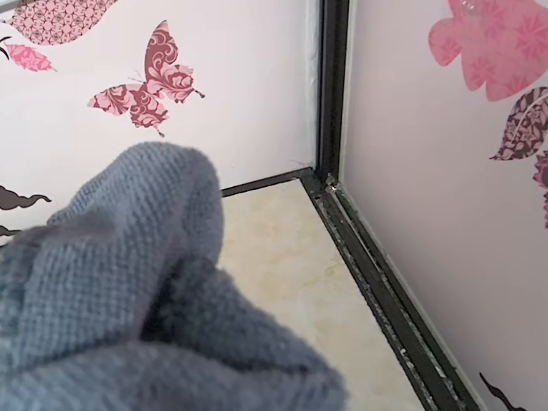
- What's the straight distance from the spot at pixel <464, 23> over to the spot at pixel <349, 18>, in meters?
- Around 0.247 m, point to point.
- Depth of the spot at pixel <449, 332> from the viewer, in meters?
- Roughly 0.717 m.
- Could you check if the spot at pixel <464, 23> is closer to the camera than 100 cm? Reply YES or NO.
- YES
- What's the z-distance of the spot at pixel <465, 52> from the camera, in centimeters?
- About 53.9 cm from the camera.
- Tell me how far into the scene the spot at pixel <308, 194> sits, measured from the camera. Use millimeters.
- Looks like 892 mm.
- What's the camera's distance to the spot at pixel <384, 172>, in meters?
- Maybe 0.779 m.
